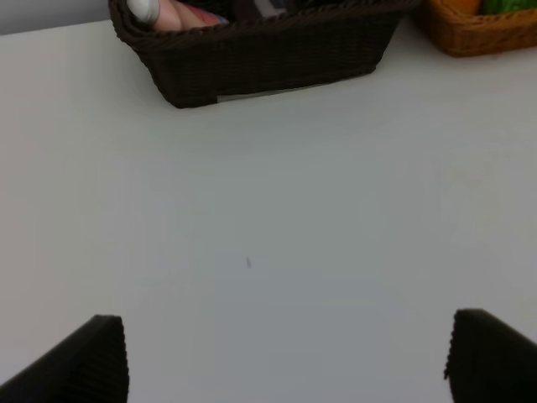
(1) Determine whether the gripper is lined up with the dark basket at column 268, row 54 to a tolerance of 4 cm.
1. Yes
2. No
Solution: 1. Yes
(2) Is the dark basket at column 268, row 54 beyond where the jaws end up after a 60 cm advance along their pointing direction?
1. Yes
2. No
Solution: 2. No
